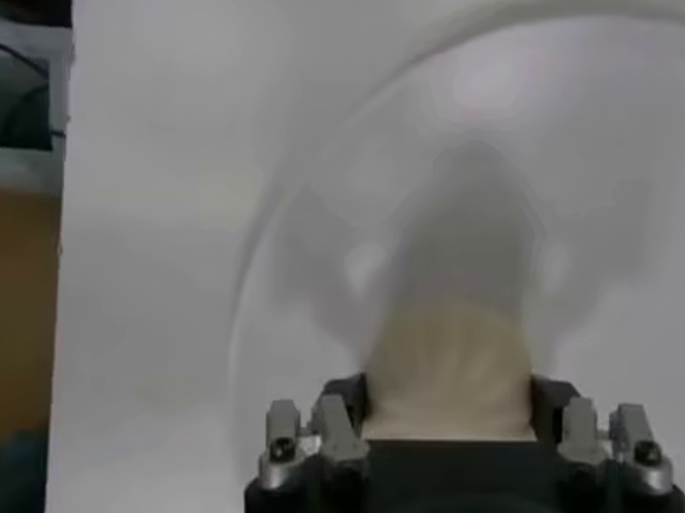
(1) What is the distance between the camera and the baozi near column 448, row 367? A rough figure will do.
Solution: ~22 cm
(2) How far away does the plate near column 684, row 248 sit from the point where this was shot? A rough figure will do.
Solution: ~24 cm
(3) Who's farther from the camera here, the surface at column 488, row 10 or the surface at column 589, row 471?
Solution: The surface at column 488, row 10
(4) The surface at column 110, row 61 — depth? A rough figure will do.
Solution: ~27 cm
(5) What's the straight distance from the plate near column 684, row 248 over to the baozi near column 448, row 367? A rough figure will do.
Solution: ~12 cm
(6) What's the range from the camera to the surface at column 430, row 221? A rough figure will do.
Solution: ~25 cm
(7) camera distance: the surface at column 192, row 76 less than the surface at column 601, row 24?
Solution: No
